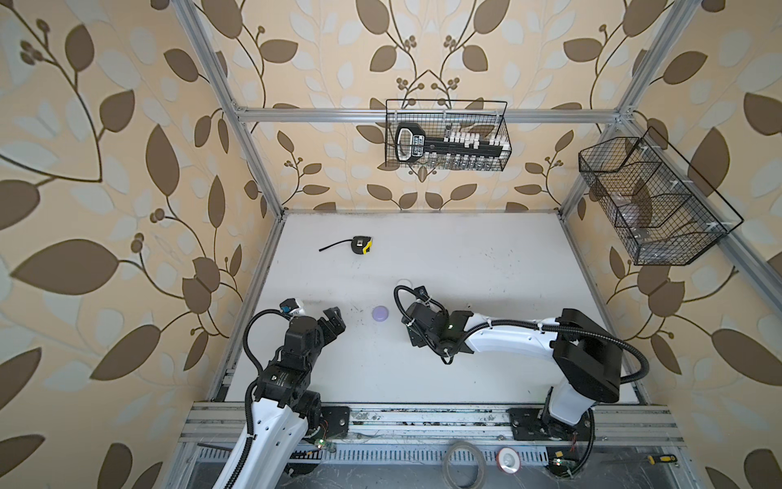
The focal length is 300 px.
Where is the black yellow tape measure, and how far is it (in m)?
(359, 245), 1.080 m
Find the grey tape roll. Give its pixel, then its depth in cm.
(450, 450), 72.7 cm
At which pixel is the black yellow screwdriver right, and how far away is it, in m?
(663, 458), 0.694 m
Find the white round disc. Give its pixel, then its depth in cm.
(508, 460), 70.0 cm
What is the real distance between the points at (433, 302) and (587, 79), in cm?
77.1
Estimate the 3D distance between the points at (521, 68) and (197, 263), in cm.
102.9
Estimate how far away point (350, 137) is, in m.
1.009
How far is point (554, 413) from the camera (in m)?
0.624
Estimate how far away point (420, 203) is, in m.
1.237
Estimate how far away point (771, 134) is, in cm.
56.3
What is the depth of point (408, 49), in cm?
81.0
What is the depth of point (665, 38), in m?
0.759
